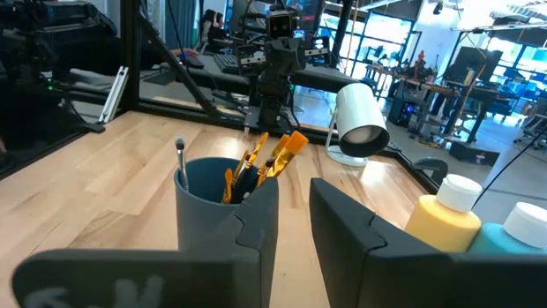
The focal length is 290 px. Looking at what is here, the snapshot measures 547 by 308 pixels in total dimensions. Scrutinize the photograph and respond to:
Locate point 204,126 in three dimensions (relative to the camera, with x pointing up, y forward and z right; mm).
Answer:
(70, 727, -176)

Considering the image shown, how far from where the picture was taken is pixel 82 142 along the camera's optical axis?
1.716ft

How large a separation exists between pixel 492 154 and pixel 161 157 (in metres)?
4.563

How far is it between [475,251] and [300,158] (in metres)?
0.442

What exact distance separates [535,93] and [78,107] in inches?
242.93

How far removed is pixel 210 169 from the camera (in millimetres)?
281

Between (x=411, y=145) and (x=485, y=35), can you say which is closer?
(x=411, y=145)

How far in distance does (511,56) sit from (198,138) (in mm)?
5788

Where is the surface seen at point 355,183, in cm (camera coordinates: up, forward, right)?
(-6.1, 59.6, 17.0)

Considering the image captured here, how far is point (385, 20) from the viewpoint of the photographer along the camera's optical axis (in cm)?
471.7

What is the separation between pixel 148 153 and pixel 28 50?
438 mm

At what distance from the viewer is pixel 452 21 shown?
4.535 metres

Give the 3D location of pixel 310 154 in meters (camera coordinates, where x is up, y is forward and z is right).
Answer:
(0.000, 0.704, 0.092)

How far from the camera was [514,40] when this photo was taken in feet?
14.797

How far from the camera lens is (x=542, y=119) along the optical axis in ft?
15.324

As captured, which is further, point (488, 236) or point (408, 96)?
point (408, 96)

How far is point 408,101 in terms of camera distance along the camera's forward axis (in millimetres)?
4688

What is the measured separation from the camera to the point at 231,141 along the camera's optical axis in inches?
26.55

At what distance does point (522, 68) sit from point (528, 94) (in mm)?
442

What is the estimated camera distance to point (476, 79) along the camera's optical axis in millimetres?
3863

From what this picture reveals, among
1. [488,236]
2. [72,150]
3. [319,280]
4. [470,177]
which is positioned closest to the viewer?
[488,236]

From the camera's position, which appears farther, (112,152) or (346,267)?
(112,152)

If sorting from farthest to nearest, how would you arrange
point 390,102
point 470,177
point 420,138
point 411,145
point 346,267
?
point 390,102 → point 420,138 → point 411,145 → point 470,177 → point 346,267
